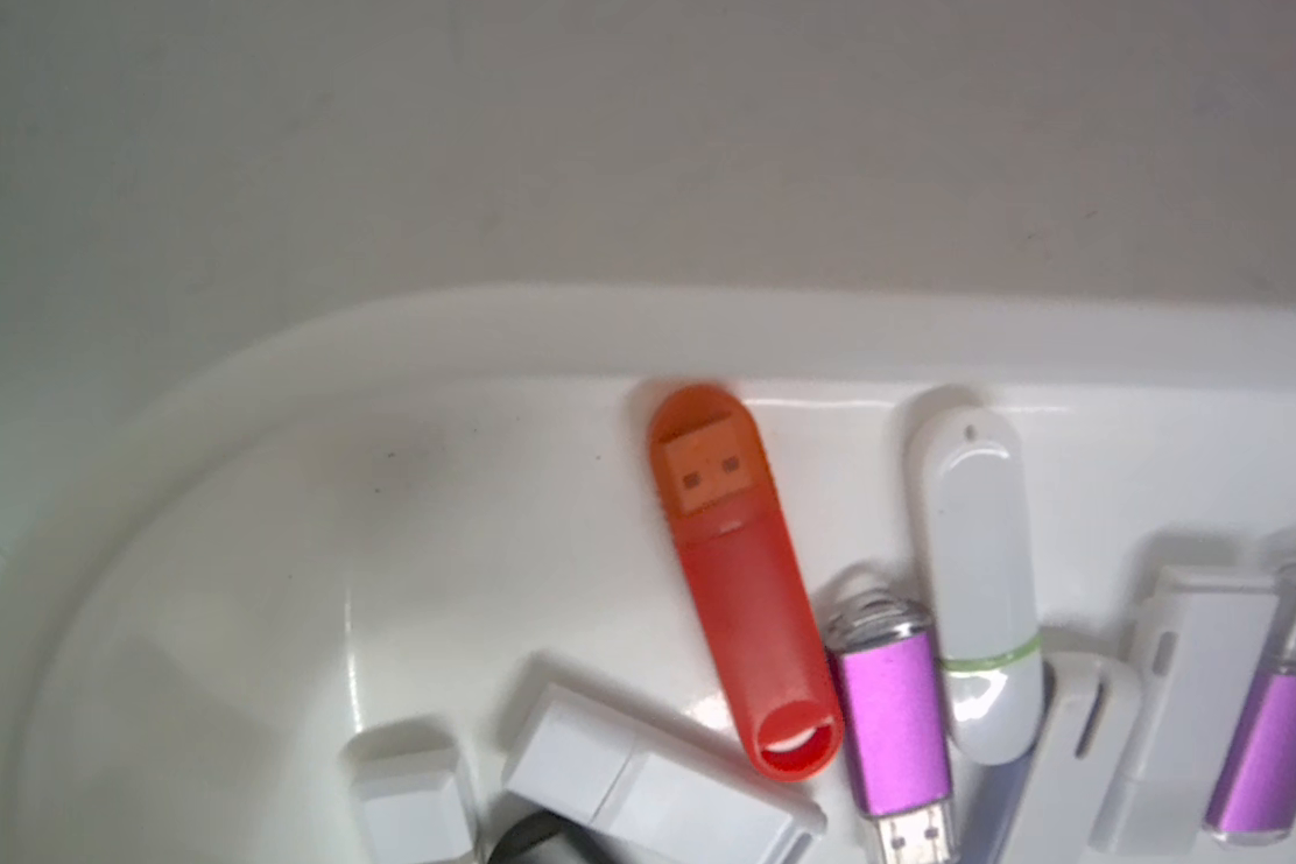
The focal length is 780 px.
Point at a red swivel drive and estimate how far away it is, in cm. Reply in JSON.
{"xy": [706, 451], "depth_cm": 11.5}
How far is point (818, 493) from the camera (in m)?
0.125
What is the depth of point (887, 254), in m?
0.114
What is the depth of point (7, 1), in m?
0.098
